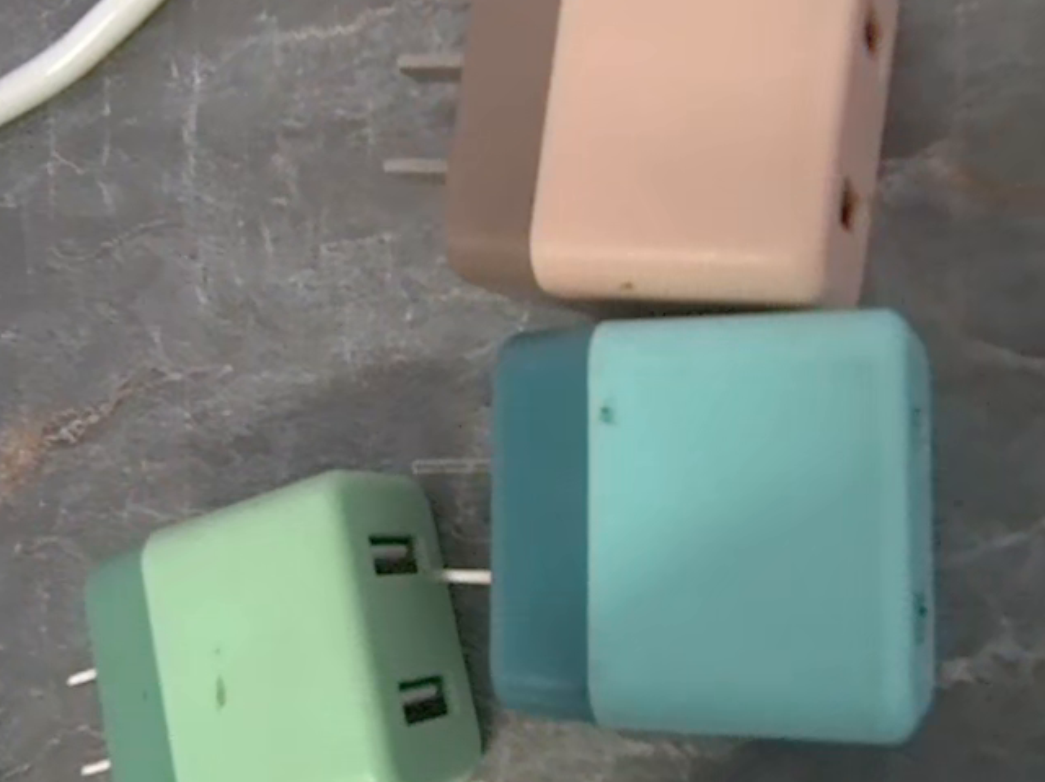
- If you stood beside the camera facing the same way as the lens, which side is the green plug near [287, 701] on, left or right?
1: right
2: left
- 2
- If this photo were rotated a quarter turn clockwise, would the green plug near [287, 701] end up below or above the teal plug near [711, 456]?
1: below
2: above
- 2
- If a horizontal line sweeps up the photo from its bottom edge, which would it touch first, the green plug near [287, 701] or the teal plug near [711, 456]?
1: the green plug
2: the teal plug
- 1
